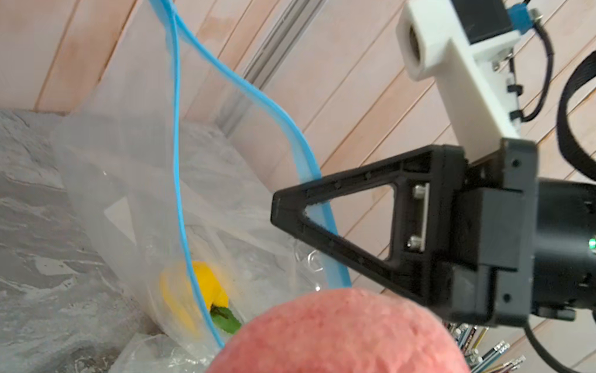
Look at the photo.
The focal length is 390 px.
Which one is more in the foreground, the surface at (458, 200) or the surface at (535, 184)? the surface at (535, 184)
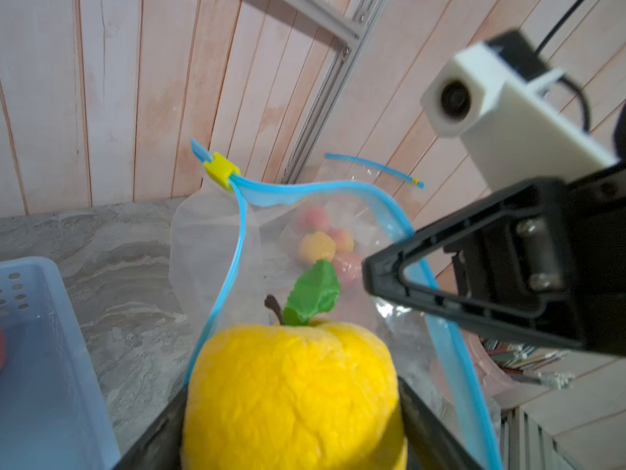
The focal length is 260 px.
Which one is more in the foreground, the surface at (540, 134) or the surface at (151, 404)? the surface at (540, 134)
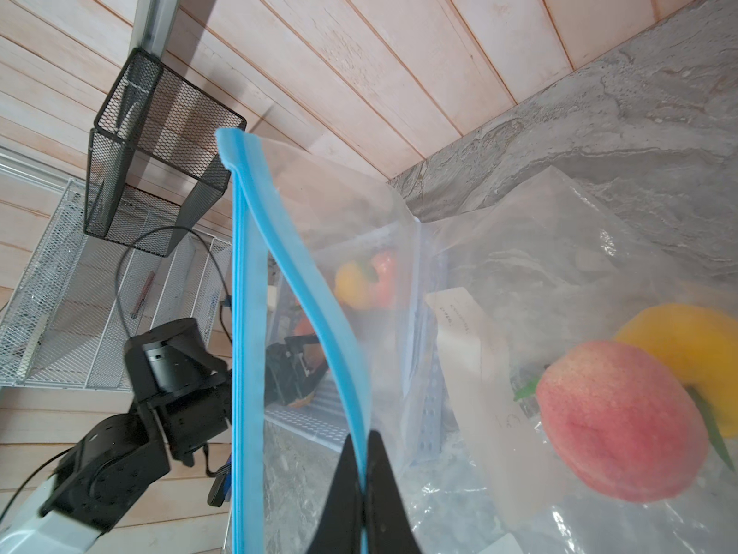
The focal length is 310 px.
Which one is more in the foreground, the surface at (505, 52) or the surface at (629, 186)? the surface at (629, 186)
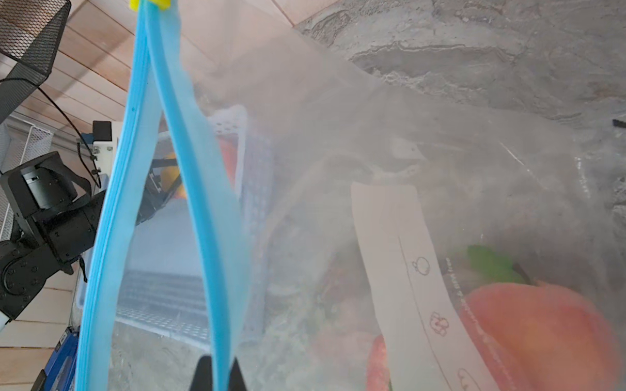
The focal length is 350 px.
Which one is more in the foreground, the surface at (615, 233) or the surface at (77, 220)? the surface at (615, 233)
